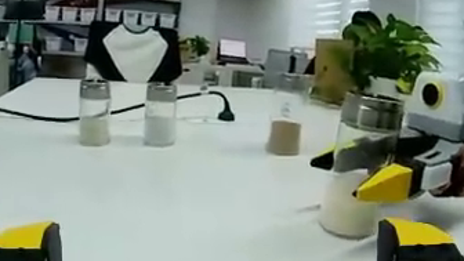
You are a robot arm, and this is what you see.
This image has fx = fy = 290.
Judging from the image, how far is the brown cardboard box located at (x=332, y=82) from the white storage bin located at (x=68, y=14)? About 4683 mm.
